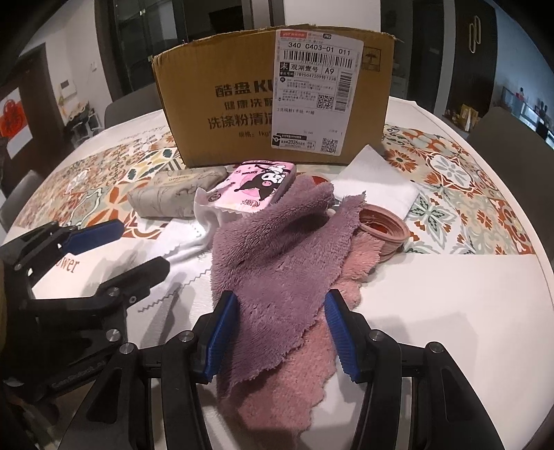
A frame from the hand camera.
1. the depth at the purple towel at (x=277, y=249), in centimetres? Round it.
about 13 centimetres
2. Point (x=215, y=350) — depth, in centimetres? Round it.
about 8 centimetres
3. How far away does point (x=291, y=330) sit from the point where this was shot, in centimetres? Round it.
about 11 centimetres
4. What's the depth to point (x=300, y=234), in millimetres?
about 138 millimetres
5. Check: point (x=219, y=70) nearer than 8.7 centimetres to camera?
no
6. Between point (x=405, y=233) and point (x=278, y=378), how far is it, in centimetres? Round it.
about 12 centimetres
